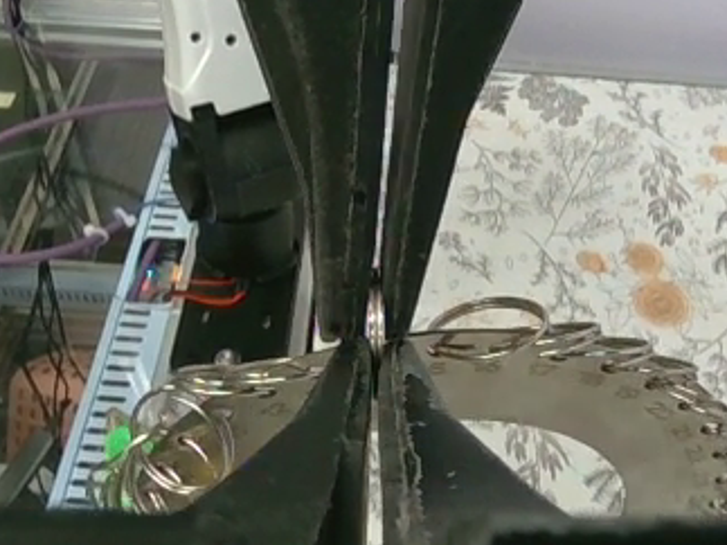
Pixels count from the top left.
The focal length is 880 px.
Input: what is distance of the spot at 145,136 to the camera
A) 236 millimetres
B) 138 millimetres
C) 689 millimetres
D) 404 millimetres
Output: C)
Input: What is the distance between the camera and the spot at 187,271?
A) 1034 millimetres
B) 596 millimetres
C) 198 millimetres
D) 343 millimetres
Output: B)
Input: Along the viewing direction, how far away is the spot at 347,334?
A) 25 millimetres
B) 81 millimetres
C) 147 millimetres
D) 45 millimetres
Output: C)
